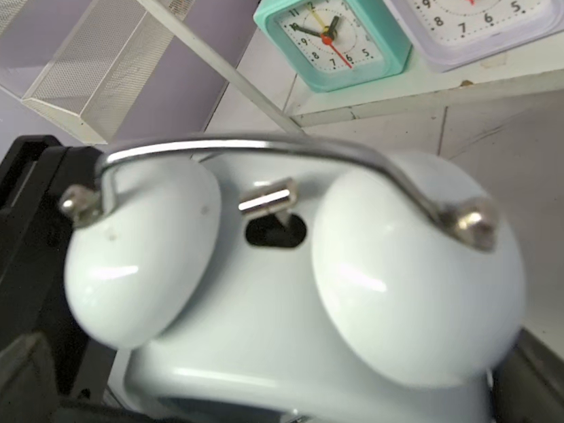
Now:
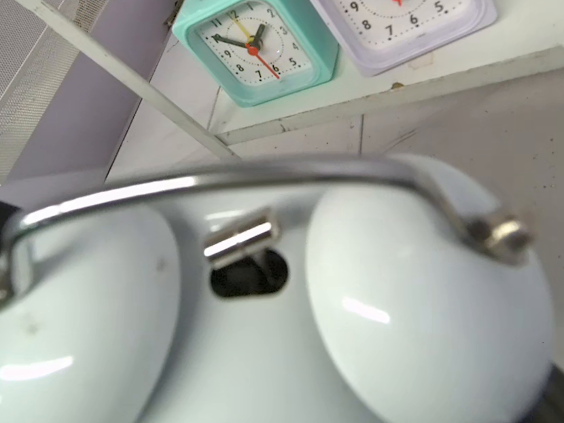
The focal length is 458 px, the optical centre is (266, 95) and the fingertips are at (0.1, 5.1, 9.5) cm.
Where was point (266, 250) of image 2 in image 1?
[291, 214]
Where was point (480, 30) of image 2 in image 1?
[559, 33]
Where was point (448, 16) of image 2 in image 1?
[525, 16]
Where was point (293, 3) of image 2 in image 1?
out of view
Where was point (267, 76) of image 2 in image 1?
[340, 65]
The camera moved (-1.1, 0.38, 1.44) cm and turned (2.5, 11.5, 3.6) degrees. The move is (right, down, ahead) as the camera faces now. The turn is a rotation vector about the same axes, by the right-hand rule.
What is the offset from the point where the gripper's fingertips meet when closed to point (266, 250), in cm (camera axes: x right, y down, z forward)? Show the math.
Match in image 1: (291, 214)
Lens distortion: small
Without the rotation = (291, 214) rotated by (-2.5, -11.5, -3.6) degrees = (207, 238)
Parallax in x = 207 − 266 = -59 px
Pixels from centre = 207 − 266 = -59 px
Depth = (focal length × move right − pixels from centre × move ahead) ÷ parallax = (458 × (-1.1) − (-59) × 1.44) ÷ (-59) = (-503.8 − (-84.96)) ÷ (-59) = -418.84 ÷ (-59) = 7.1 cm
Right of the camera ≈ 0.0 cm
Down from the camera ≈ 2.2 cm
From the fingertips = (right, down, depth) − fingertips = (0.0, 2.2, 7.1) − (0.1, 5.1, 9.5) = (-0.1, -2.9, -2.4) cm
Between the fingers? no
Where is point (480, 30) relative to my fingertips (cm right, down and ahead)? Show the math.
Match in image 1: (559, 33)
Lens distortion: small
Without the rotation = (559, 33) rotated by (-2.5, -11.5, -3.6) degrees = (438, 45)
Parallax in x = 438 − 480 = -42 px
Pixels from centre = 438 − 266 = 172 px
Depth = (focal length × move right − pixels from centre × move ahead) ÷ parallax = (458 × (-1.1) − 172 × 1.44) ÷ (-42) = (-503.8 − 247.68) ÷ (-42) = -751.48 ÷ (-42) = 17.9 cm
Right of the camera = (x − centre x) × depth ÷ focal length = (480 − 266) × 17.9 ÷ 458 = 8.4 cm
Down from the camera = (y − centre y) × depth ÷ focal length = (30 − 95) × 17.9 ÷ 458 = -2.5 cm
From the fingertips = (right, down, depth) − fingertips = (8.4, -2.5, 17.9) − (0.1, 5.1, 9.5) = (8.3, -7.6, 8.4) cm
Between the fingers? no
